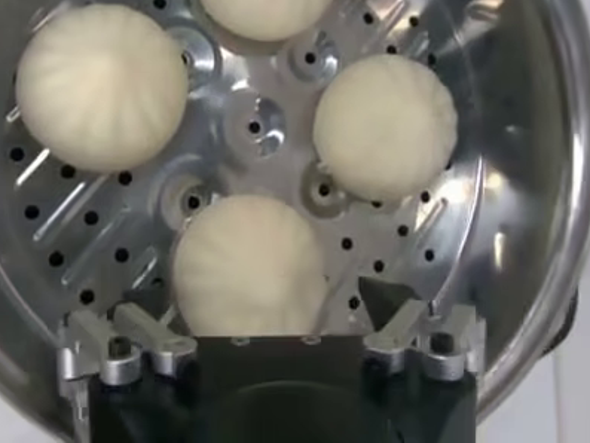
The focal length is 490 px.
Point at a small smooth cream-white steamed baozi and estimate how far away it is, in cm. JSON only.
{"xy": [100, 75], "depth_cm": 20.3}
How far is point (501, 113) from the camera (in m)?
0.262
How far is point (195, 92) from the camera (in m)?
0.252
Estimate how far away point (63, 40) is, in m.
0.204
